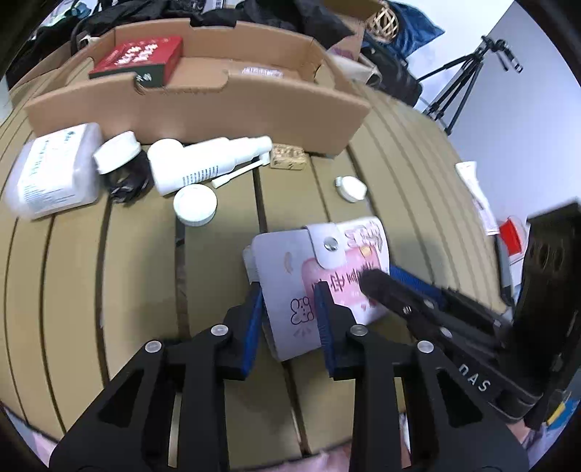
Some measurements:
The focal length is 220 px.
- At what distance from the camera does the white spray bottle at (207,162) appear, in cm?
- The camera is 14.1 centimeters from the white spray bottle at (207,162).
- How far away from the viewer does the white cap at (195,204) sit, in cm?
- Somewhere near 13.9 centimeters.
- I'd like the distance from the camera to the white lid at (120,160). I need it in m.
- The white lid at (120,160) sits about 0.120 meters away.
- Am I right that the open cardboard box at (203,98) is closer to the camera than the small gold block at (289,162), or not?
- Yes.
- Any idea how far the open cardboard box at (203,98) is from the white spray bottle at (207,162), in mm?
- It comes to 48 millimeters.
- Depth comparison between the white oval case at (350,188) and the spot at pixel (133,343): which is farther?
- The white oval case at (350,188) is farther.
